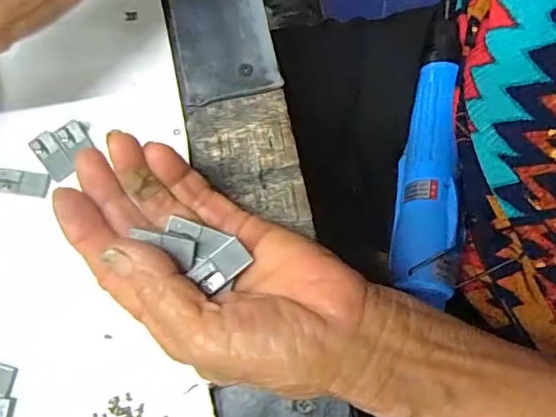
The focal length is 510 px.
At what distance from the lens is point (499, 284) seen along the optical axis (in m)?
0.282

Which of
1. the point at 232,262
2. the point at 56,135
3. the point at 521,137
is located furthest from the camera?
the point at 56,135

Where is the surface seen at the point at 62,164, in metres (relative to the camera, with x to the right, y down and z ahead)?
(-0.112, -0.023, 0.267)

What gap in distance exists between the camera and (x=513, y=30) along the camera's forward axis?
9.07 inches

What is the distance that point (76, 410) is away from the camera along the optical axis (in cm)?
22.9

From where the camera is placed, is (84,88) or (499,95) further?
(84,88)

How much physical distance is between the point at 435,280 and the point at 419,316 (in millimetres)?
69

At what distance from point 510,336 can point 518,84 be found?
14.2cm

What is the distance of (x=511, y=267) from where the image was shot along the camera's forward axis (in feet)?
0.899

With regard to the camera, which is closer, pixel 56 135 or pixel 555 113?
pixel 555 113

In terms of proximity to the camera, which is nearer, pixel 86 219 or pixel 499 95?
pixel 86 219

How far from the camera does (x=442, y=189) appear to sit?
28.7 cm

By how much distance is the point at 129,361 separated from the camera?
23.4 centimetres

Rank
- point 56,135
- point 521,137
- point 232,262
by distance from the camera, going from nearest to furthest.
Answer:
point 232,262, point 521,137, point 56,135

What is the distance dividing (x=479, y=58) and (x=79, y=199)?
197 millimetres

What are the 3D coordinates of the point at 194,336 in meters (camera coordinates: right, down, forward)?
(-0.030, 0.045, 0.181)

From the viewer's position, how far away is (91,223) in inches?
8.25

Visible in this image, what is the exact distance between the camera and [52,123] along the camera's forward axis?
27.5 cm

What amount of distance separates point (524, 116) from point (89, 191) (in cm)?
19.1

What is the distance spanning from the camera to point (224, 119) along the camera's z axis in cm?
27.2

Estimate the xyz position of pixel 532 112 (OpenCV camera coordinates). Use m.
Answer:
(0.111, -0.042, 0.222)

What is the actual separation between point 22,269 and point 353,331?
166mm

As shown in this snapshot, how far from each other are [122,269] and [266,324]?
0.197 ft
